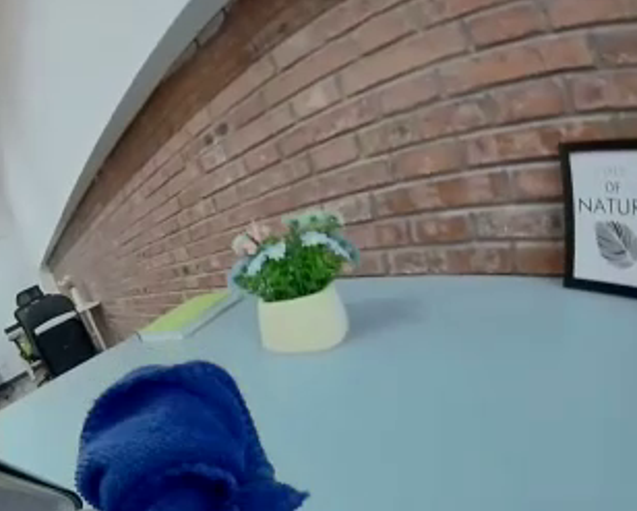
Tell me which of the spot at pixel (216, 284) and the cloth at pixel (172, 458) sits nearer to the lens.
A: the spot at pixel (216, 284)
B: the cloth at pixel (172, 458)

B: the cloth at pixel (172, 458)

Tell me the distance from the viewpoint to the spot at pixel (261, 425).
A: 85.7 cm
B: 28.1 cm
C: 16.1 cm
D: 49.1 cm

B: 28.1 cm

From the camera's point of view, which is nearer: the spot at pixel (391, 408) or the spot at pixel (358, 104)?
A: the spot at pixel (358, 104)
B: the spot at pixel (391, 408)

B: the spot at pixel (391, 408)

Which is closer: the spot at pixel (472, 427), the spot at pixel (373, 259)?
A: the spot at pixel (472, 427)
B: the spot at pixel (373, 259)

A: the spot at pixel (472, 427)

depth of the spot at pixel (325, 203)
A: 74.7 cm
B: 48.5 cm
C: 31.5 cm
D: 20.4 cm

A: 74.7 cm

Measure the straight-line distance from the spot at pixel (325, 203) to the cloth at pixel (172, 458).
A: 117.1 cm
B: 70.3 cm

B: 70.3 cm

